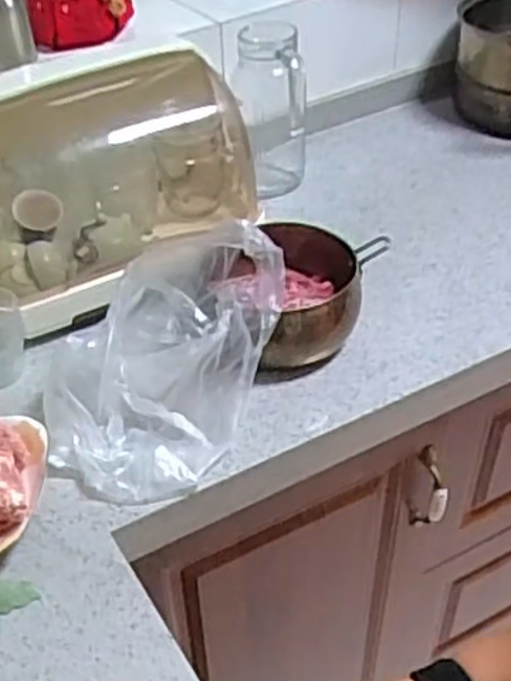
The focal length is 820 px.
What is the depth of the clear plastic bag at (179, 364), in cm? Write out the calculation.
Edge pixels: (218, 226), (116, 506)
Physical size ≈ 28.1 cm
Size in pixels = √((218 - 116)² + (506 - 226)²) = 298 px
Depth = focal length · physical size / size in pixels = 820 · 28.1 / 298 = 77.3 cm
